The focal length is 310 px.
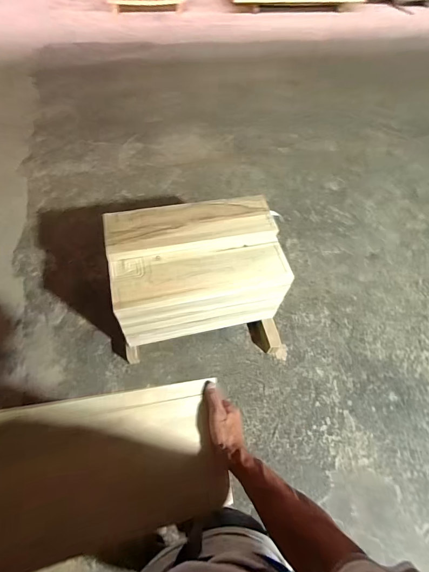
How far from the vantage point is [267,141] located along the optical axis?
2.385 meters

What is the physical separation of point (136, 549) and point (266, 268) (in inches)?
45.06

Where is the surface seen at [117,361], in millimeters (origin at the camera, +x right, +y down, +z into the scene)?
(-463, 360, 1468)

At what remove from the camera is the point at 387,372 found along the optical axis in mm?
1490

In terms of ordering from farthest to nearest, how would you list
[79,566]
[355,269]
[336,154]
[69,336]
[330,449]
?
[336,154]
[355,269]
[69,336]
[330,449]
[79,566]

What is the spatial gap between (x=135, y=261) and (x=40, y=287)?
820 millimetres

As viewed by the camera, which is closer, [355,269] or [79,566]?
[79,566]

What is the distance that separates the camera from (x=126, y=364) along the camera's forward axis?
1466mm

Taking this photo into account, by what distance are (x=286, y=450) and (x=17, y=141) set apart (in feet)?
8.920

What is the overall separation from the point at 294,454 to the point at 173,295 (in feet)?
2.740

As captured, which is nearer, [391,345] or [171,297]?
[171,297]

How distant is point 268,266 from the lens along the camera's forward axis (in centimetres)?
126.6

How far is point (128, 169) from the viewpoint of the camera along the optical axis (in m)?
2.271

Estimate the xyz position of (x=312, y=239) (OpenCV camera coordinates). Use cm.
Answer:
(62.7, -30.0, 197.3)

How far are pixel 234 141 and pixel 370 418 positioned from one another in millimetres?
2097

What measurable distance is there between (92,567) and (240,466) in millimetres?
1038

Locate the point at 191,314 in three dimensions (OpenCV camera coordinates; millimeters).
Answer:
(-95, 119, 1265)

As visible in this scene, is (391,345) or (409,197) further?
(409,197)

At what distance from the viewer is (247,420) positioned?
135.4cm

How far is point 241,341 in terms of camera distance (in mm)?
1562

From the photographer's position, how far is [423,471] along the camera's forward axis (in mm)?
1255

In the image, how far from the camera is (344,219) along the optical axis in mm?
2048

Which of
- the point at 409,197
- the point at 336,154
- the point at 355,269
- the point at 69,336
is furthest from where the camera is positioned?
the point at 336,154
